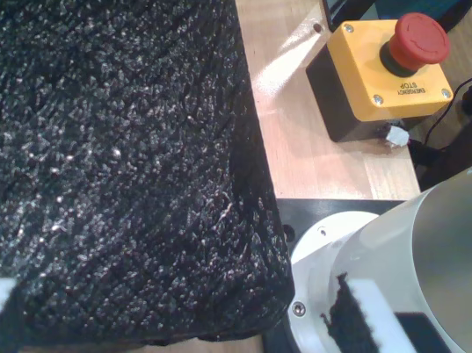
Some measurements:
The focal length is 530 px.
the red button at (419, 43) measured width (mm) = 37
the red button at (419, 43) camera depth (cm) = 34.2
